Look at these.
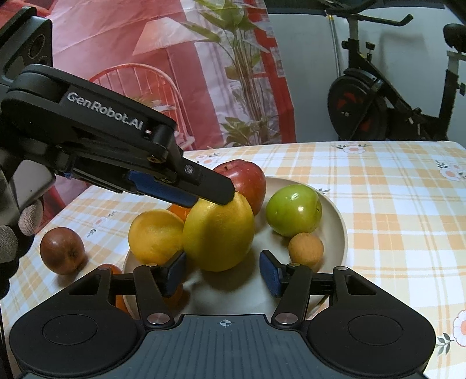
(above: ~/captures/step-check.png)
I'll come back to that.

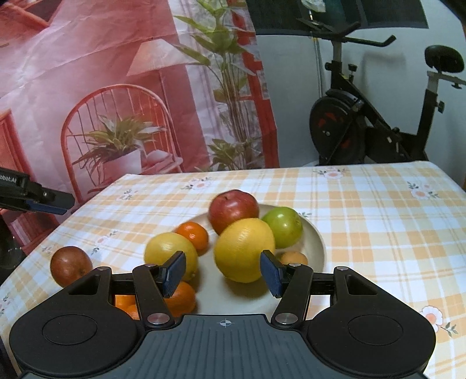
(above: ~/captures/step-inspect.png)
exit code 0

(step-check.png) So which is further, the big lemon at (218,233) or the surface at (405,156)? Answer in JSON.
{"result": "surface at (405,156)"}
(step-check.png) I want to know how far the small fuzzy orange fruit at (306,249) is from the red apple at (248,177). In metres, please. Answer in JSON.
{"result_m": 0.080}
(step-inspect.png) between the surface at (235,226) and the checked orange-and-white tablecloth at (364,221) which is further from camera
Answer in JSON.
{"result": "checked orange-and-white tablecloth at (364,221)"}
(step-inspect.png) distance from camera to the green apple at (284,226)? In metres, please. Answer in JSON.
{"result_m": 0.211}
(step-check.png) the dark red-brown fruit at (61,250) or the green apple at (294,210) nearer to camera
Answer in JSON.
{"result": "green apple"}
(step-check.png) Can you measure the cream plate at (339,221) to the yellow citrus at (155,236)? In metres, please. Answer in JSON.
{"result_m": 0.147}
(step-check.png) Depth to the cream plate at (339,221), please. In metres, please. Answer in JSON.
{"result_m": 0.152}
